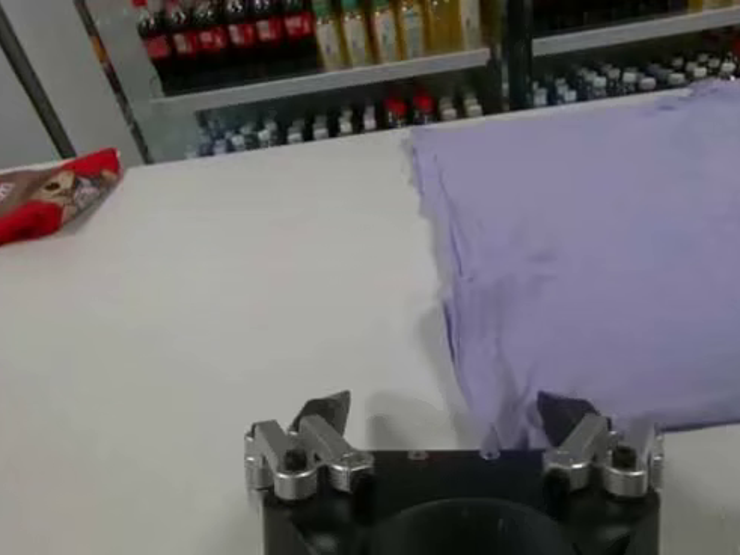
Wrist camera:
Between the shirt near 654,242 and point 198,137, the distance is 147 cm.
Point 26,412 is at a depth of 31 cm.
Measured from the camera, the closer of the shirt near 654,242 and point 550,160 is the shirt near 654,242.
